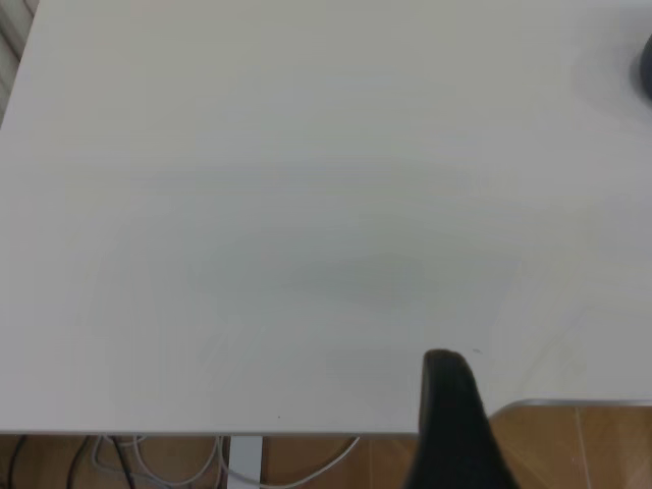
### Which of the point at [60, 431] and the point at [210, 165] is the camera farther from?
(A) the point at [60, 431] (B) the point at [210, 165]
B

### What is the depth value of the point at [110, 471]?
(A) 53 in (B) 25 in
A

### Depth estimate for the point at [335, 31], please.
(A) 39 in (B) 25 in
B

### Find the distance between the point at [279, 394] and the camera.
(A) 10 in (B) 18 in
B

### Guess how far the point at [176, 260] is from the lens.
(A) 20 in (B) 12 in
A

